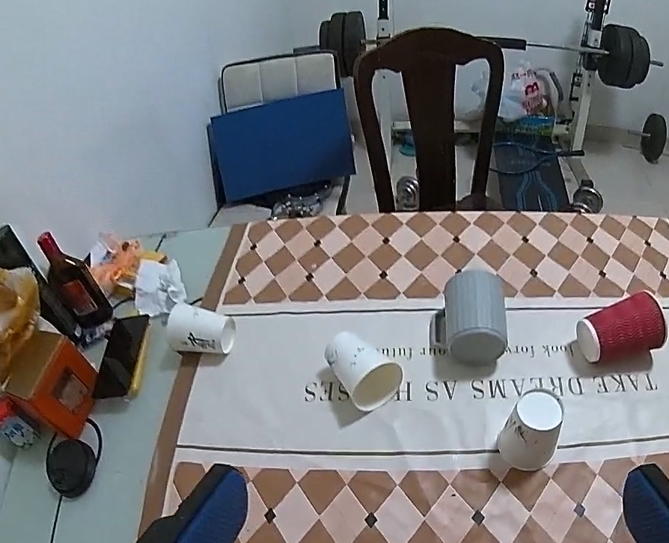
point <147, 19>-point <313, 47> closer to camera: Point <147, 19>
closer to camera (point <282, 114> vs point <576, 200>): Point <282, 114>
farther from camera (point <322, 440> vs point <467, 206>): Point <467, 206>
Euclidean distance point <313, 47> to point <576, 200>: 1.48 m
